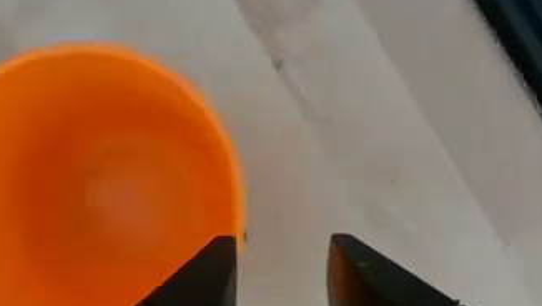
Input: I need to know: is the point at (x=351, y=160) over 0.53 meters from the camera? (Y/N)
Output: N
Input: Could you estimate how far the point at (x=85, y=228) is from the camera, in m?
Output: about 0.212 meters
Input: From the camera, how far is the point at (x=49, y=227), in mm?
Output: about 193 millimeters
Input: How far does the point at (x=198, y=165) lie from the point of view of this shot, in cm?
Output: about 22.1 centimeters
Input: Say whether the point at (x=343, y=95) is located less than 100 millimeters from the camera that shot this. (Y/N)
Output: N
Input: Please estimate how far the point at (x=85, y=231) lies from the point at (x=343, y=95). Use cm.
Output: about 12.5 centimeters
